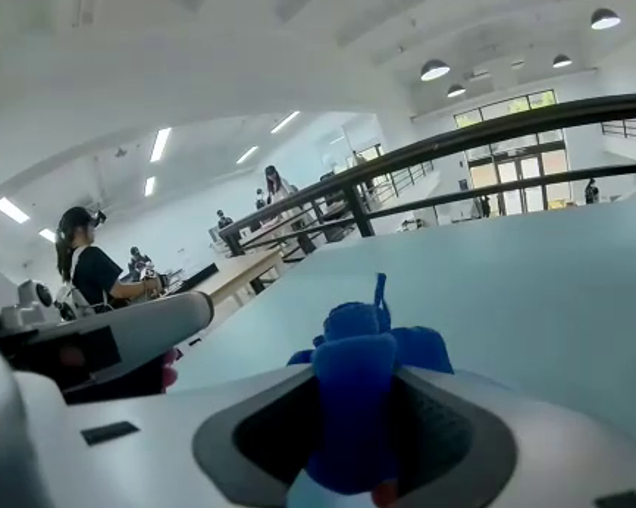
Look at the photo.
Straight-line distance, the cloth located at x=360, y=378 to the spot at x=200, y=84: 3.08 m.
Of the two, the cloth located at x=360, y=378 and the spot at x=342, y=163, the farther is the spot at x=342, y=163.
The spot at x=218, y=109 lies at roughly 2.21 m from the camera.
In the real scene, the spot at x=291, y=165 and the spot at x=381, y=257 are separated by 6.36 m, point to point.
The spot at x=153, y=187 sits 4.82 m from the camera.
